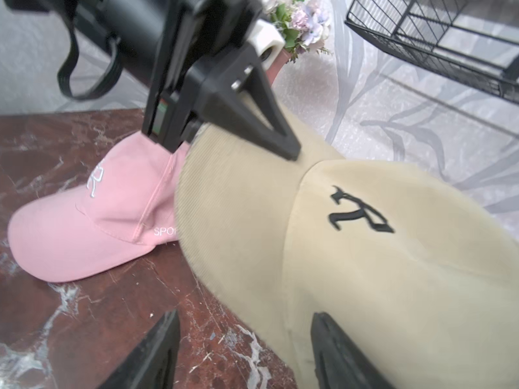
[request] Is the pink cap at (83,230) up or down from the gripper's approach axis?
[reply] down
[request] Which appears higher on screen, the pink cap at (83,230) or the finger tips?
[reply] the pink cap at (83,230)
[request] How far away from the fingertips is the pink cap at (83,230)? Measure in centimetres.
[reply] 28.5
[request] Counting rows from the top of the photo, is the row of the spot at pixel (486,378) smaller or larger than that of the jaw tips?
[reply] larger
